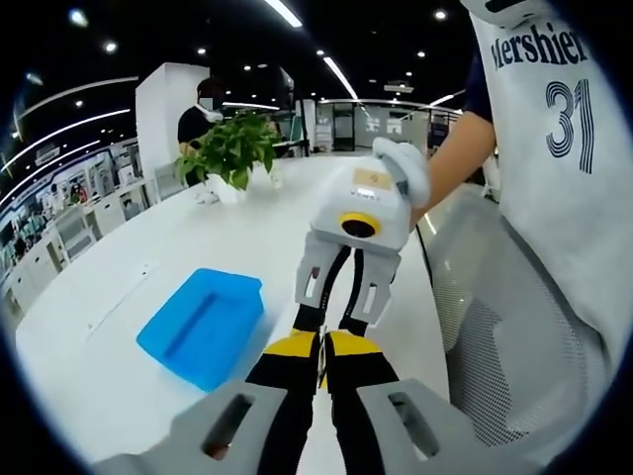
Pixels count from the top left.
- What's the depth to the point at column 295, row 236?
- 48.5 cm.
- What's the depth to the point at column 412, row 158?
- 13.4 cm.
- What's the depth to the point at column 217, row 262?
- 39.6 cm.
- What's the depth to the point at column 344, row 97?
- 506.5 cm.
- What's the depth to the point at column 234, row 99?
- 422.5 cm.
